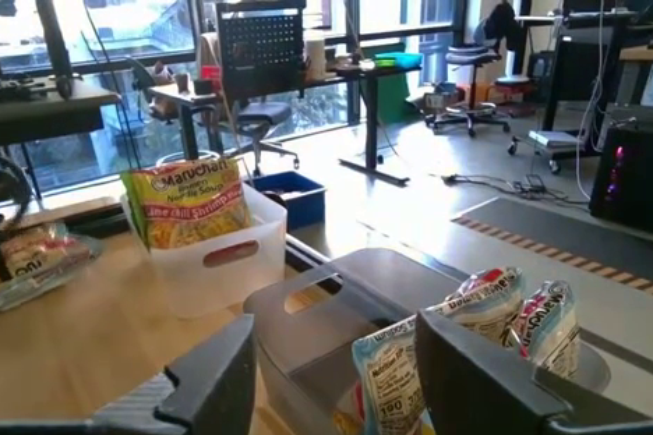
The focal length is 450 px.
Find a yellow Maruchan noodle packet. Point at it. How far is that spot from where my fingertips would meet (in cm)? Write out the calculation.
Where the fingertips would meet: pixel (341, 330), depth ≈ 10.9 cm
Yellow Maruchan noodle packet: pixel (184, 194), depth ≈ 52.2 cm
Forward = object depth - fingertip depth = 52.2 - 10.9 = 41.3 cm
Right of the fingertips ≈ -14.0 cm
Down from the fingertips ≈ -8.6 cm
Distance = √(forward² + right² + down²) = √(41.3² + (-14.0)² + (-8.6)²) = 44.4 cm
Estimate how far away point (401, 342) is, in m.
0.234
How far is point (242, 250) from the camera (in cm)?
44.8
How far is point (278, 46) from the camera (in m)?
2.365
